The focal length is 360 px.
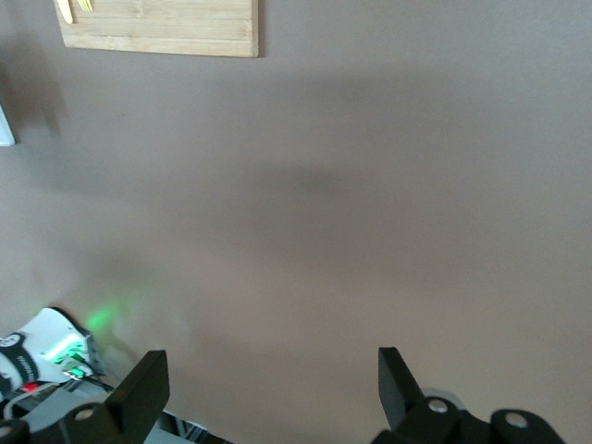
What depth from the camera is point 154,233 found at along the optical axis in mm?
656

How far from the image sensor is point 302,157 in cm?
48.3

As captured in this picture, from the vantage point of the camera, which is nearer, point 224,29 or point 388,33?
point 388,33

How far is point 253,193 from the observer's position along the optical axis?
21.14 inches

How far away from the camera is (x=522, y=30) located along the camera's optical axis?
0.342m

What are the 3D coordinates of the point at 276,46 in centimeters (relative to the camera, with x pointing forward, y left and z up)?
(43.6, 2.7, 21.7)

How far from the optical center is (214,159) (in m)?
0.539

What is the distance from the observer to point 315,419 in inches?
27.44

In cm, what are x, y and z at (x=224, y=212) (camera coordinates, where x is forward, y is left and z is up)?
(57.2, 11.8, 1.8)

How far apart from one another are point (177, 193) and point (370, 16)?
15.39 inches

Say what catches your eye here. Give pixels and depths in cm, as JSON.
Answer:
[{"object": "wooden board", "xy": [166, 29], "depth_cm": 47.0}]

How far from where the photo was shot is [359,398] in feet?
2.062

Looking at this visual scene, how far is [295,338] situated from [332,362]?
7.5 centimetres

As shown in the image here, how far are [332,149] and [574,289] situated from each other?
33.4 cm

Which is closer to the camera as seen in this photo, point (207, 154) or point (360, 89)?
point (360, 89)

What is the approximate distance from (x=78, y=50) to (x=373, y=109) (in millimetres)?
471

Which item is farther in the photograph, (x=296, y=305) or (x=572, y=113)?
(x=296, y=305)

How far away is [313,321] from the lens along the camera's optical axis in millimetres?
596
